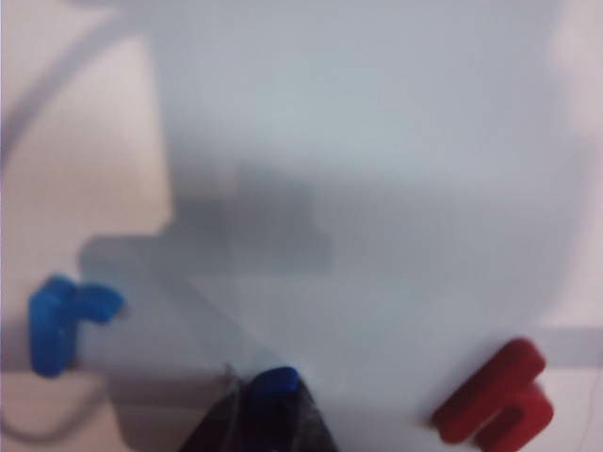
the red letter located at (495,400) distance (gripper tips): 0.051 m.
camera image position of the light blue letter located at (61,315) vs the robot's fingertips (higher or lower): Higher.
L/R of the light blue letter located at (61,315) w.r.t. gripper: Left.
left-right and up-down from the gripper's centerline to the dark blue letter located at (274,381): 0.002 m right and 0.003 m up.
